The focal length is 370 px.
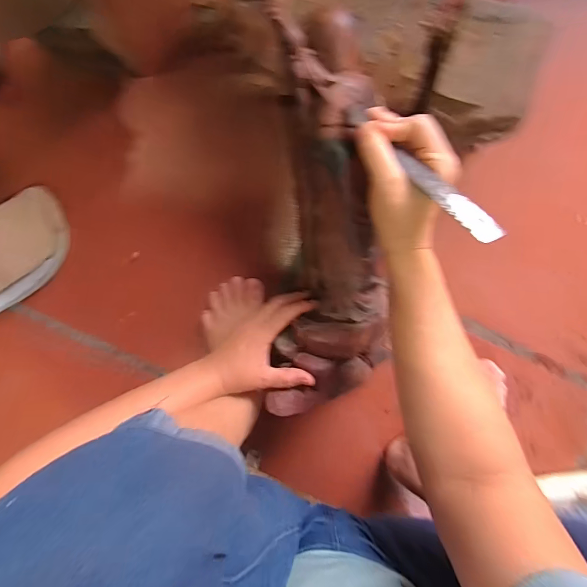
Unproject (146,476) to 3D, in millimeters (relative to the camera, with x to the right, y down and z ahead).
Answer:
(-86, 103, 230)

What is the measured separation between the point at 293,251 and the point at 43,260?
328 millimetres

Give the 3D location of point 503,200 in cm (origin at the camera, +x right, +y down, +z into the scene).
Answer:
(32.2, -14.8, 56.8)

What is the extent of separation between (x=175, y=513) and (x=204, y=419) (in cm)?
18.7

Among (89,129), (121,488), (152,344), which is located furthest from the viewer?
(152,344)

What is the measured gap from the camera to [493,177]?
0.567 metres

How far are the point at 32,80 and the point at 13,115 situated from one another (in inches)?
2.11

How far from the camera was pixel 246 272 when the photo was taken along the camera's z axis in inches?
20.04

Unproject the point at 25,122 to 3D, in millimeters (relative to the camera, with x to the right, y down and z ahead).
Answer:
(-359, -230, 454)

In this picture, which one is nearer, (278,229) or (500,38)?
(500,38)

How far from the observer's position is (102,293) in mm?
506

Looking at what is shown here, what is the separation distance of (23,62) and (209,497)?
1.834ft

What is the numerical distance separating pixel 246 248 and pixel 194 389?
191 millimetres

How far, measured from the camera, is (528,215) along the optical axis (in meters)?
0.551

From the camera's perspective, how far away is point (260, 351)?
437mm

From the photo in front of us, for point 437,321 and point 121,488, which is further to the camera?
point 437,321

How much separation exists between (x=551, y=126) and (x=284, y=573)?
1.999 feet

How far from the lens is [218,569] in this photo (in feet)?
0.752

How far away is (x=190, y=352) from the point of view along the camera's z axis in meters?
0.536

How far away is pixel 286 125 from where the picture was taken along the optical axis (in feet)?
1.472

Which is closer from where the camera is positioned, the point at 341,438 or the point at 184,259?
the point at 184,259

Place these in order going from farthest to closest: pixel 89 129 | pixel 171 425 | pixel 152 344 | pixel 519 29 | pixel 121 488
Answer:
pixel 152 344, pixel 89 129, pixel 519 29, pixel 171 425, pixel 121 488

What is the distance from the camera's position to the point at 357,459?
1.933 feet
